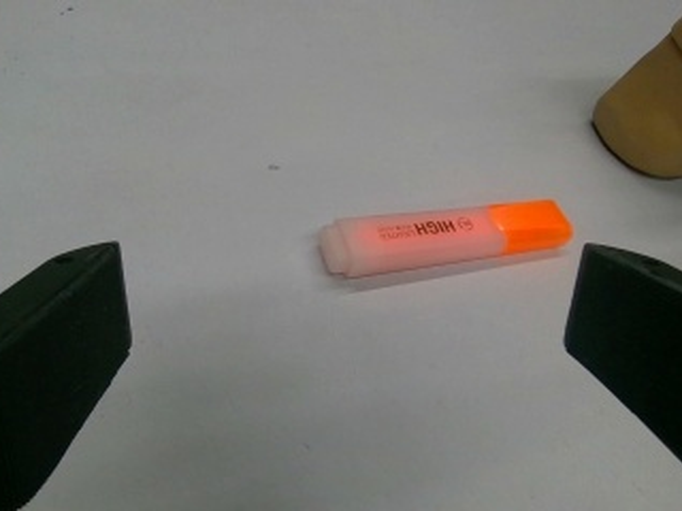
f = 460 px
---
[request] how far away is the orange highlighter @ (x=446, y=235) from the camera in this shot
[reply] 200 mm
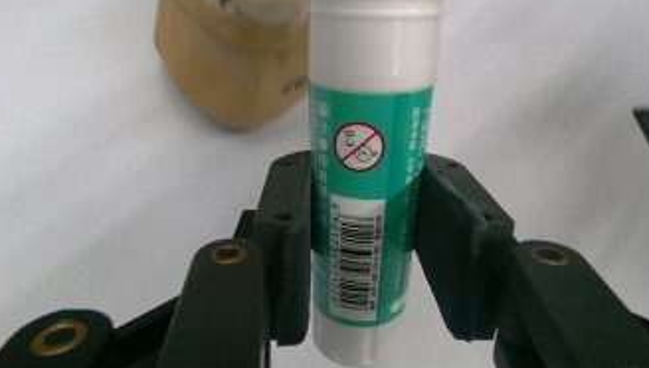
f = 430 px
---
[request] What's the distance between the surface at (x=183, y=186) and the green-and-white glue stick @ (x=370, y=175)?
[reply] 121 mm
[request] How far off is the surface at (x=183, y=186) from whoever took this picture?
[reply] 188 mm
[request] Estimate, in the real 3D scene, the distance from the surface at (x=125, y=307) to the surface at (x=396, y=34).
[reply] 148 mm
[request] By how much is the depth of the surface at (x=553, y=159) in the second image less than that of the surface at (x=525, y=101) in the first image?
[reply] 59 mm
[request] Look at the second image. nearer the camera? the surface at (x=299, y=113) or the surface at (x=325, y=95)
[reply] The surface at (x=325, y=95)
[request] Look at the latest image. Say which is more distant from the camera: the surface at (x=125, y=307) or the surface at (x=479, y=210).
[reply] The surface at (x=125, y=307)
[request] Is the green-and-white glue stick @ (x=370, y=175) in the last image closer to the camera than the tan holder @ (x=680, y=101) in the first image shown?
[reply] Yes
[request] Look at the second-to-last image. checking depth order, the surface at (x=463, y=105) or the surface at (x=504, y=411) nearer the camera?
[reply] The surface at (x=504, y=411)
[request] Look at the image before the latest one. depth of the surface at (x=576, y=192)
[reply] 258 mm
